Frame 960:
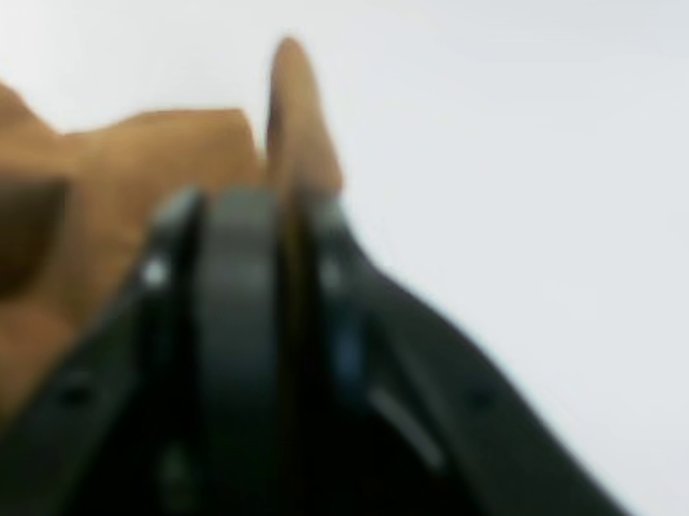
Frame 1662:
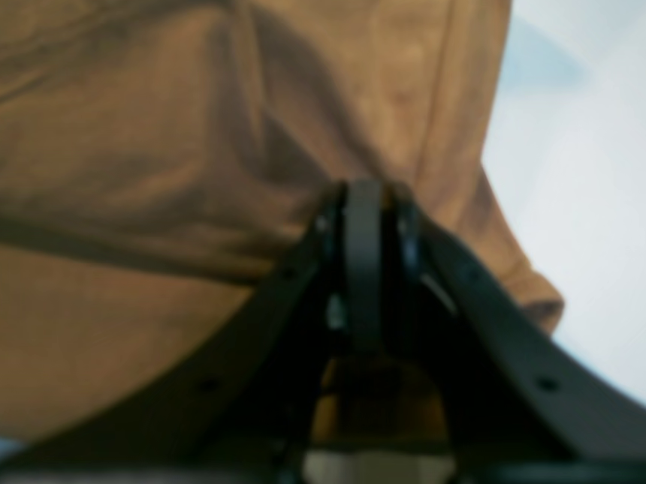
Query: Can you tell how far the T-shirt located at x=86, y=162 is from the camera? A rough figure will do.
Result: 5 inches
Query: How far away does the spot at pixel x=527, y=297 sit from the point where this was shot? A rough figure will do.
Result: 4 inches
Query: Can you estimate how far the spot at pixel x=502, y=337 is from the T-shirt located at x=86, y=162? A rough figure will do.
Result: 5 inches
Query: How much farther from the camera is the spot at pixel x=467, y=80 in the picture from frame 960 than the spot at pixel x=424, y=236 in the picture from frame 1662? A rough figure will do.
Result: 6 inches
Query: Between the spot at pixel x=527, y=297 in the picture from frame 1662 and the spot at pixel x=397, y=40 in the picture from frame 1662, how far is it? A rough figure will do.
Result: 3 inches
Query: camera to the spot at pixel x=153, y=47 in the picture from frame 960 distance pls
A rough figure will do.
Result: 9 inches
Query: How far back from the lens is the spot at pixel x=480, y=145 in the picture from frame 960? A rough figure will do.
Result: 9 inches
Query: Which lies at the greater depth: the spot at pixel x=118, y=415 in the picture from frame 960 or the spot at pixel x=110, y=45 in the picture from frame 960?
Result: the spot at pixel x=110, y=45 in the picture from frame 960
